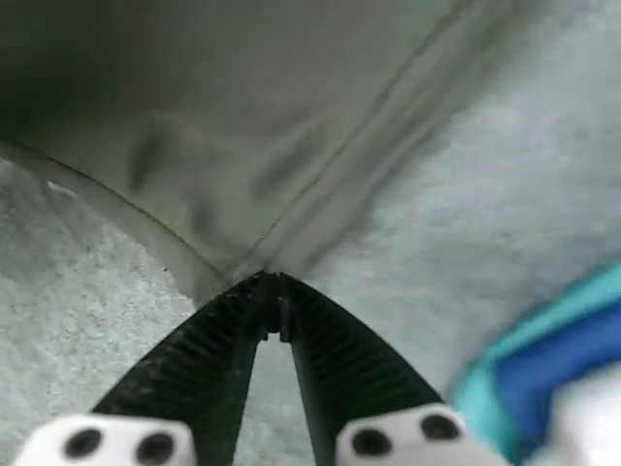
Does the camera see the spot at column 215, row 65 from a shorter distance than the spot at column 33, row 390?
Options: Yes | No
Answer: Yes
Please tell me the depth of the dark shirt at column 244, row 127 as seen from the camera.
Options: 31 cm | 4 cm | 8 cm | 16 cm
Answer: 16 cm
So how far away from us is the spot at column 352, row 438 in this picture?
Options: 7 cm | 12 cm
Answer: 7 cm
